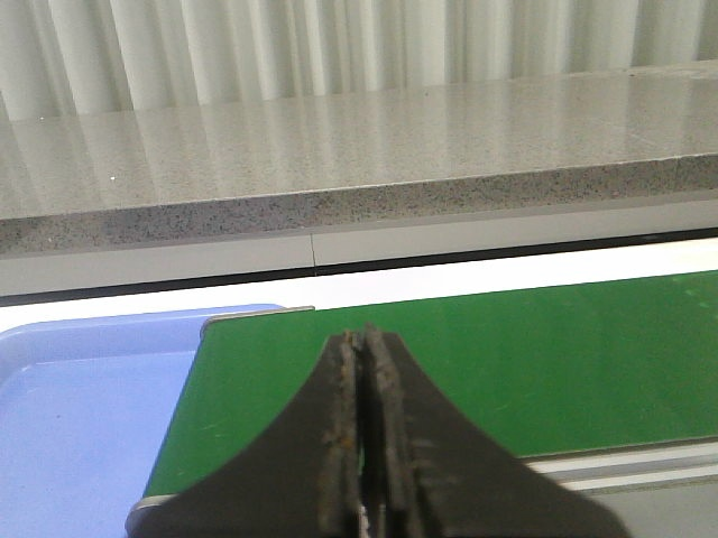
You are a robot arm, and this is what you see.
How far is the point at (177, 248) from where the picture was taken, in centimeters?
56.3
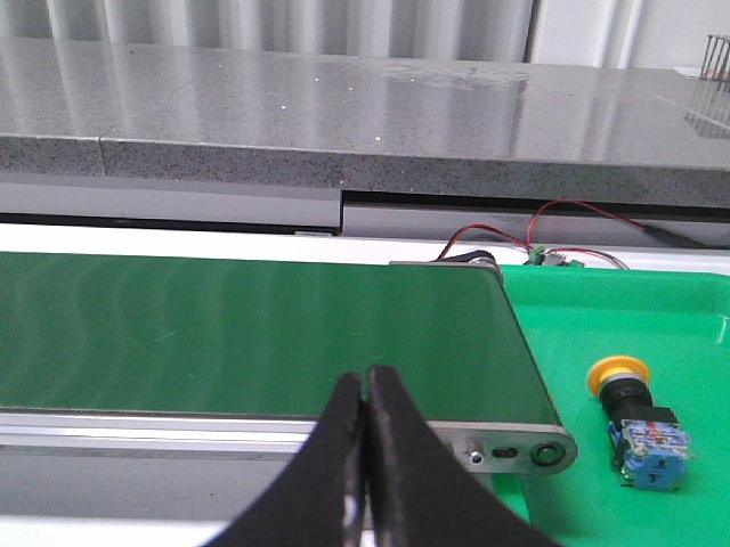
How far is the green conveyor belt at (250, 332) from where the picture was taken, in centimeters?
31.3
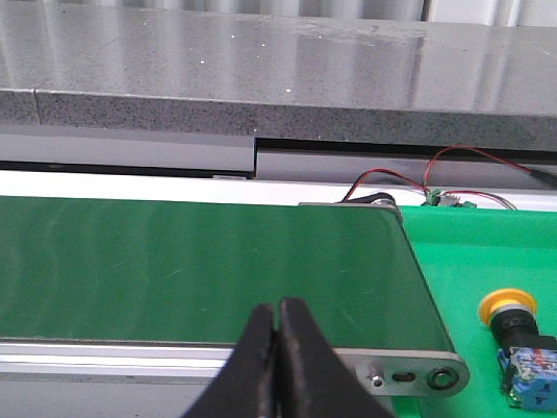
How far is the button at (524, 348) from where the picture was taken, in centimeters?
31.9
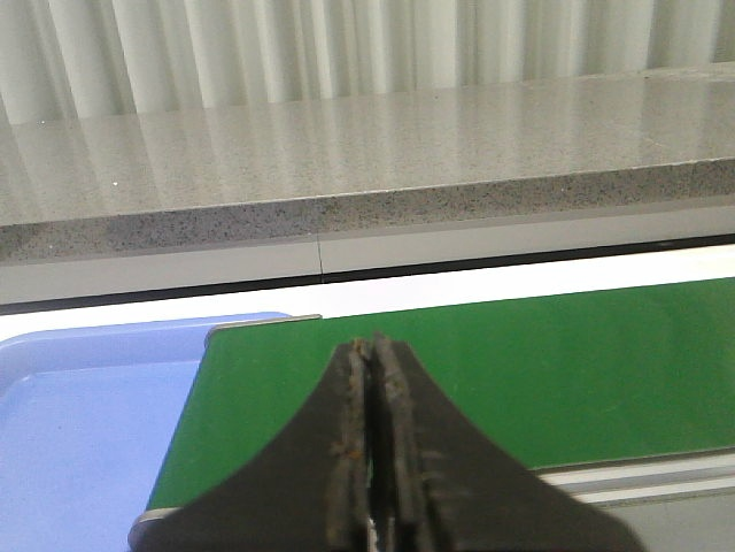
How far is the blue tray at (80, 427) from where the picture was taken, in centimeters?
39.8
